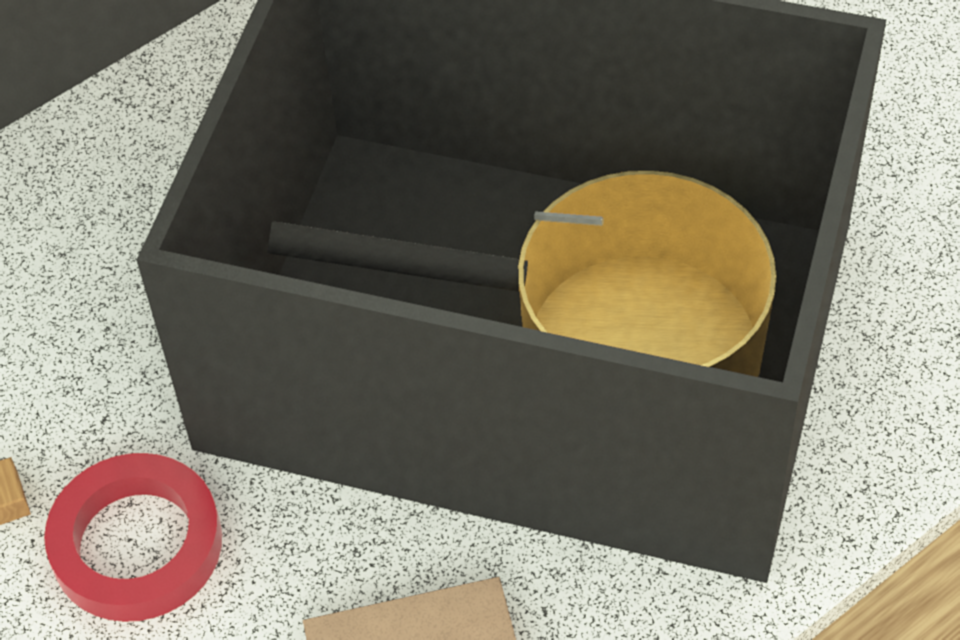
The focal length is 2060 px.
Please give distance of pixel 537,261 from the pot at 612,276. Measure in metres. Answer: 0.08 meters
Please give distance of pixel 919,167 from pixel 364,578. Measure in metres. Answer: 0.52 meters
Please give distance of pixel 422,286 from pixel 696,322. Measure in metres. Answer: 0.20 meters
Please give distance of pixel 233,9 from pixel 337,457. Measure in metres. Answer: 0.45 meters
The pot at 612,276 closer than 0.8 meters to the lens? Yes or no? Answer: No
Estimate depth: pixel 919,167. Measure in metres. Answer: 1.53 meters
